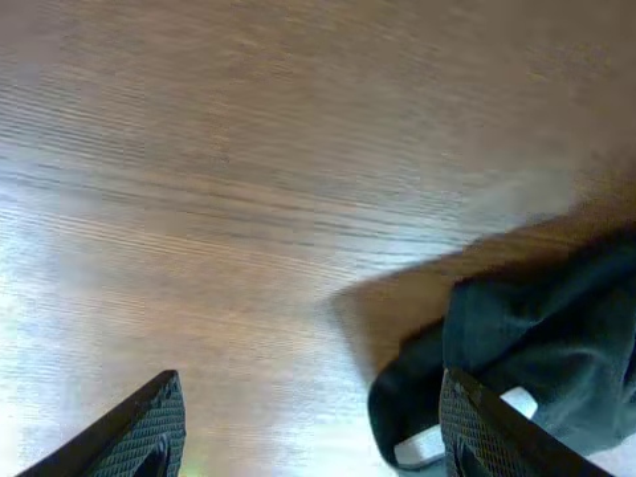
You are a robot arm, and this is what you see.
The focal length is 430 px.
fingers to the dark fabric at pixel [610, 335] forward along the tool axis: 11.9cm
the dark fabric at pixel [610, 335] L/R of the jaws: Right
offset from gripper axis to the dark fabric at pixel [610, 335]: Right: 16.4cm, then down: 8.0cm
